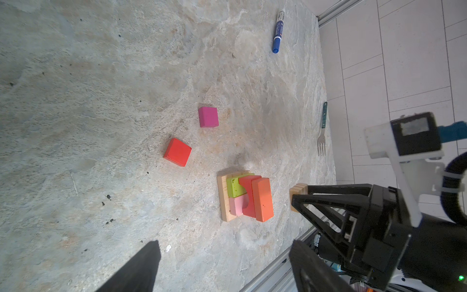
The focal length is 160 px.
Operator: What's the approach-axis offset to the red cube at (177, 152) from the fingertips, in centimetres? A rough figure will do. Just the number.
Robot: 15
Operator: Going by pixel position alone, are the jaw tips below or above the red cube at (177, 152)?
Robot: below
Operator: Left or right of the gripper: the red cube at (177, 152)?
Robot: left
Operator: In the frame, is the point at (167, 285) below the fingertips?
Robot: yes
